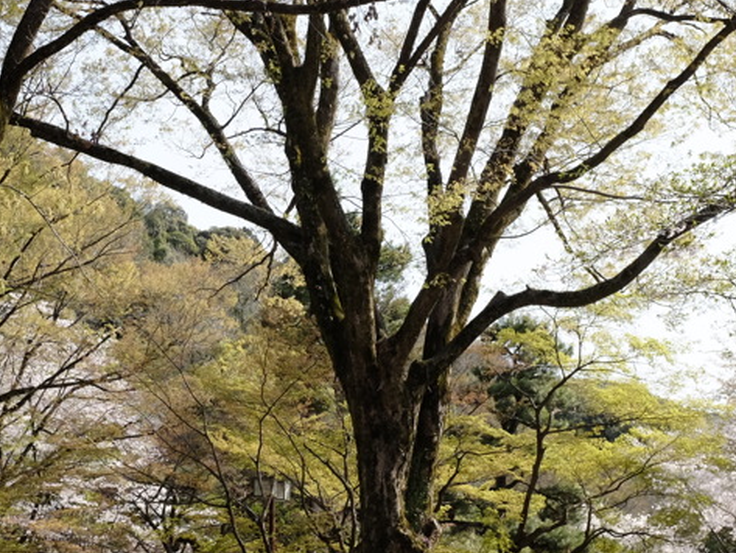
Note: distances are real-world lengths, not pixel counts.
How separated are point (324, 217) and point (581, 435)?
30.3 feet

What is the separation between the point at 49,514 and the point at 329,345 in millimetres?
6822

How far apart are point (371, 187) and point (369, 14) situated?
366 centimetres

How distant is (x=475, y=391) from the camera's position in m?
25.4

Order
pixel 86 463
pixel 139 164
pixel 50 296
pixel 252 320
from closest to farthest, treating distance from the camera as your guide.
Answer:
pixel 139 164 → pixel 86 463 → pixel 50 296 → pixel 252 320

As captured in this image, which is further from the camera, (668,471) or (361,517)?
(668,471)

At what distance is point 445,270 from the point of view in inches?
554

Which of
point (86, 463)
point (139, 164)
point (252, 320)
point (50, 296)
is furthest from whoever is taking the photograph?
point (252, 320)

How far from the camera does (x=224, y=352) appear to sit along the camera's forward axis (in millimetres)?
18758

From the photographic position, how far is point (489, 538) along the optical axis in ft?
65.9

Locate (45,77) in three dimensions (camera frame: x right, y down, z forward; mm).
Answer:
(-3188, -1980, 11830)

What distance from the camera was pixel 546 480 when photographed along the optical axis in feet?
81.2

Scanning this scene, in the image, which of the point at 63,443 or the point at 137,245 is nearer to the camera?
the point at 63,443

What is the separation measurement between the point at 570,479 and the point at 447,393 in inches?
207

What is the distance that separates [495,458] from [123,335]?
6.50m

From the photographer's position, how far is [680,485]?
20044 mm

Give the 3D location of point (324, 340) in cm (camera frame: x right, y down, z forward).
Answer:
(-53, 76, 1446)

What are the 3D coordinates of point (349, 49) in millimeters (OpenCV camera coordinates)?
(-234, -2637, 14300)

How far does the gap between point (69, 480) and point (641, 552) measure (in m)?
11.2

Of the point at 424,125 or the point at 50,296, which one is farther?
the point at 50,296

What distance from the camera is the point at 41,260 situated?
1788 centimetres

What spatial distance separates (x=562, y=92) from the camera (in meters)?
13.2

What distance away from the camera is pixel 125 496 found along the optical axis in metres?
20.5
